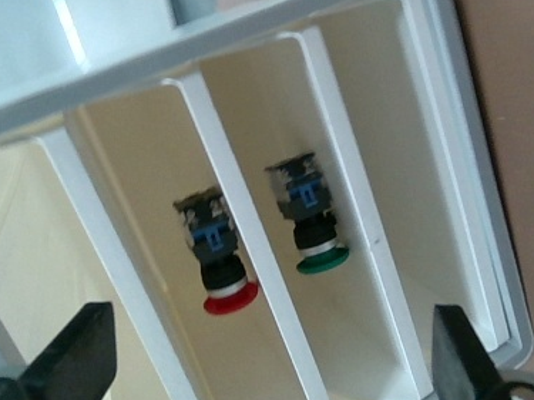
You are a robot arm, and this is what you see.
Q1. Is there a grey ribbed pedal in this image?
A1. no

